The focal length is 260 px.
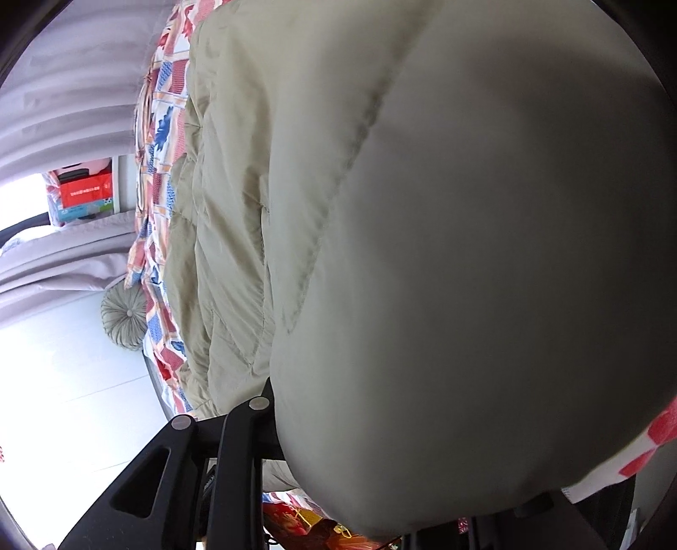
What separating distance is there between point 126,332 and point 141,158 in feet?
2.667

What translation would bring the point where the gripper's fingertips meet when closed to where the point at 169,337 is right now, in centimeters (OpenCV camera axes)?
(-56.3, 12.9, 64.2)

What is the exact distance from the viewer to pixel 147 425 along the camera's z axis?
87.0 centimetres

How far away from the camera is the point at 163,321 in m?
0.787

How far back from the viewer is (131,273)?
3.004ft

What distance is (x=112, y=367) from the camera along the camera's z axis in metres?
0.895

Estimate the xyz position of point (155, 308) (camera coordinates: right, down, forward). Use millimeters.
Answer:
(-648, 68, 801)

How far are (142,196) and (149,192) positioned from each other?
8.8 centimetres

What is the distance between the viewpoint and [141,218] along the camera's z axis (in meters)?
0.770

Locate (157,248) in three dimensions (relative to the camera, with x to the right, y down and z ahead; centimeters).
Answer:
(-54.3, -12.7, 67.7)

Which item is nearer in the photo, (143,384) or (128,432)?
(128,432)

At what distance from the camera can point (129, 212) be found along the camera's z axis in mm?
1019

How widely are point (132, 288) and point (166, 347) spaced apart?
1.677 ft

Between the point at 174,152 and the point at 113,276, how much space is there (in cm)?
94.3

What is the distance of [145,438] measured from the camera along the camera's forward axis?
82.9 centimetres

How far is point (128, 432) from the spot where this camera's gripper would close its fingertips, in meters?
1.317

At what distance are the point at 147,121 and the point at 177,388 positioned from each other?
92.9 cm

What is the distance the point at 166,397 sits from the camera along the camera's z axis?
896 mm

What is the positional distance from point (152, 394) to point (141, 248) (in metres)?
0.685

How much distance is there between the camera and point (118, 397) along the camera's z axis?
2.793 feet

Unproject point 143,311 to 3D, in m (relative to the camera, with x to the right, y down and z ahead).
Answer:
(-0.917, 0.104, 1.030)
